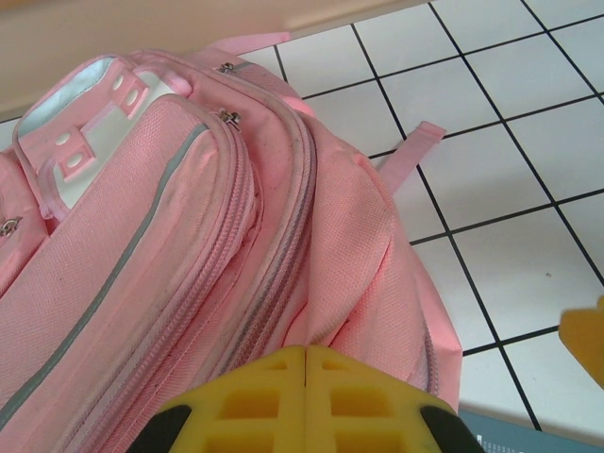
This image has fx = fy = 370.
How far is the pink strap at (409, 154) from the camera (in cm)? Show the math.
Real size ≈ 2.5 cm
Opposite edges: (400, 146), (418, 162)
Size in pixels = sqrt((418 - 400)^2 + (162 - 146)^2) = 24 px
Distance from the camera = focal length * real size / size in pixels = 370 * 2.5 / 24 = 38.5 cm
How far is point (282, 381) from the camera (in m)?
0.07
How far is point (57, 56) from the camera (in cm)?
44.9
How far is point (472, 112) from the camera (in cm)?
38.5
